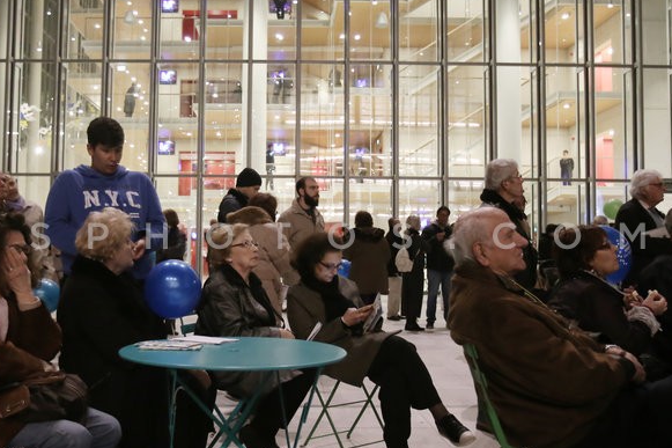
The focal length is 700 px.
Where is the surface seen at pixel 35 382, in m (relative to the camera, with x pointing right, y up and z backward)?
(-1.14, -0.60, -2.56)

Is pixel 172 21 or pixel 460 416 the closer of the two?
pixel 460 416

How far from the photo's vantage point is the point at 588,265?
12.0 feet

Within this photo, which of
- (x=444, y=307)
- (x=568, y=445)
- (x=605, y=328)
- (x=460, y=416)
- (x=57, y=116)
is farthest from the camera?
(x=57, y=116)

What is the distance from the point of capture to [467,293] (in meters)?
2.76

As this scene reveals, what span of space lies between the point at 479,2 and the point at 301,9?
149 inches

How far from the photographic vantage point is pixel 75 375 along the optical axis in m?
2.82

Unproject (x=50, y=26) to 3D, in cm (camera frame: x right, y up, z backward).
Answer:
(-601, 417, -1432)

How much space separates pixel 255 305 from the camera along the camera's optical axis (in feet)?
12.7

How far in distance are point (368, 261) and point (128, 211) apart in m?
4.41

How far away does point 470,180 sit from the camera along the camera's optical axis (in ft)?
47.8

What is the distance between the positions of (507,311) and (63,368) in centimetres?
200

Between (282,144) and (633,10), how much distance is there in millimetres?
7638

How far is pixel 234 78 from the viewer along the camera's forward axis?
1467 centimetres

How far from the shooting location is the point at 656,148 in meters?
15.1

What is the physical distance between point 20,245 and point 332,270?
1.99 meters

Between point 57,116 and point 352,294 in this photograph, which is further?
point 57,116

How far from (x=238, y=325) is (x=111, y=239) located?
908mm

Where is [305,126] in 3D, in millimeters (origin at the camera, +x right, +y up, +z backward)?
(-643, 2031, -14641)

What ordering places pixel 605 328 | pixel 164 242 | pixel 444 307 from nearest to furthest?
pixel 605 328 < pixel 164 242 < pixel 444 307

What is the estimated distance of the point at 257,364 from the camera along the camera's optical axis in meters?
2.56

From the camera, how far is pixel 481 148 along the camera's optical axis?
48.3 ft
